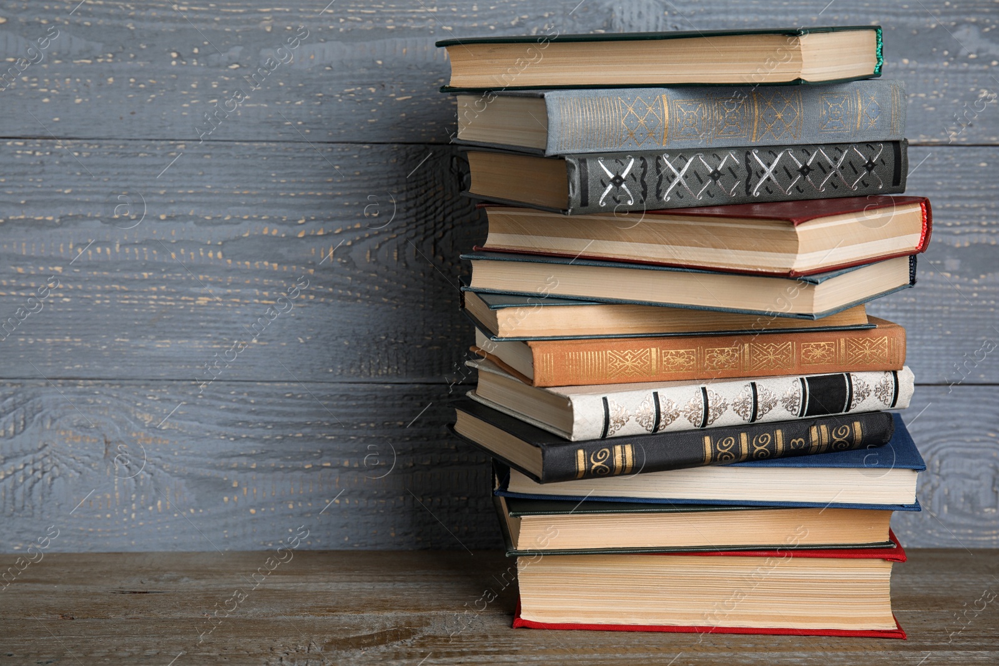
how long the red leather book at pixel x=727, y=235 is? Tell me briefly.
Probably 23.0 centimetres.
Please report the distance between the lens and the hardcover book at pixel x=684, y=119. Tell me briefly.
The hardcover book at pixel x=684, y=119 sits about 61.2 centimetres away.
What's the biggest dimension of the hardcover book at pixel x=684, y=119? Tell me briefly.
I'd put the hardcover book at pixel x=684, y=119 at 23.1 centimetres.
How long is the navy blue book at pixel x=689, y=284 please? Tell me briefly.
Roughly 23.2 centimetres.
What's the depth to the black book with gold lettering at pixel x=660, y=445? Tell me briefly.
Maybe 61.8 centimetres.
